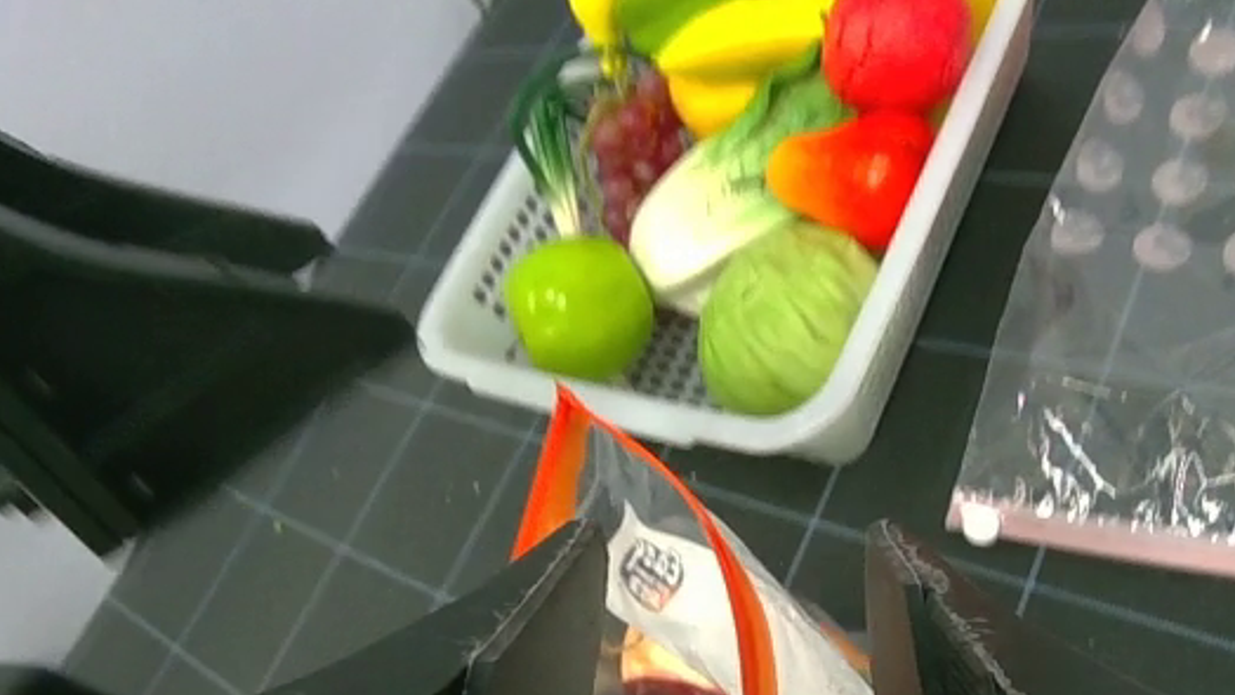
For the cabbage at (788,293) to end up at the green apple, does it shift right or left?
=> left
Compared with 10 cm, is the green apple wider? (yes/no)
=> no
